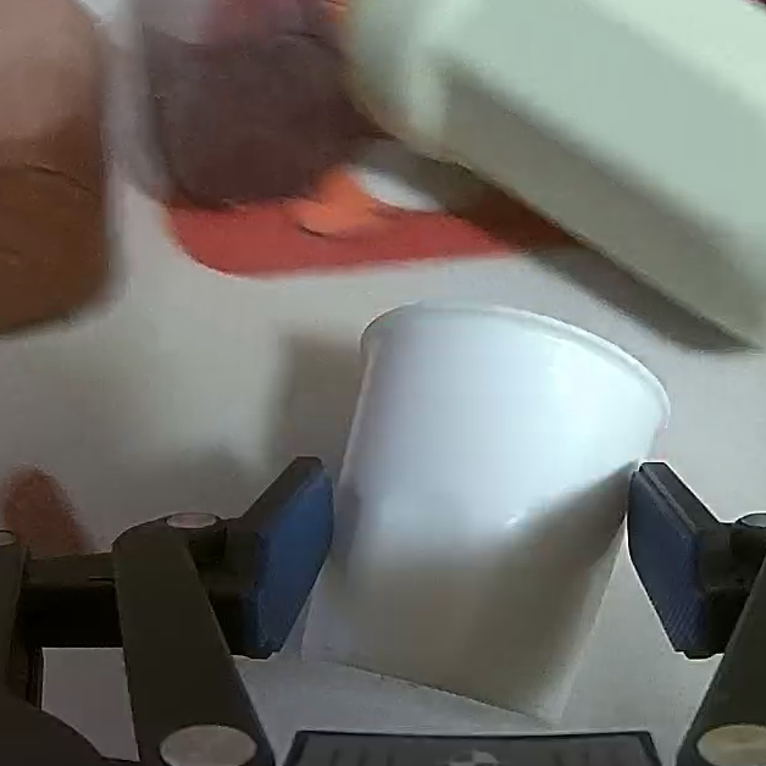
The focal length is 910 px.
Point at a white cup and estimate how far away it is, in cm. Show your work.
Position in the image: (501, 431)
Edges: (343, 464), (618, 537)
Span in the image = sqrt((618 - 343)^2 + (537 - 464)^2) = 285 px
True span ≈ 4.6 cm
Depth = focal length * true span / span in the image = 910 * 4.6 / 285 = 14.7 cm
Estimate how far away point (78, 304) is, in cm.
24.3
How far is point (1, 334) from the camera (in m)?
0.24
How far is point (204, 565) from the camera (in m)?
0.10
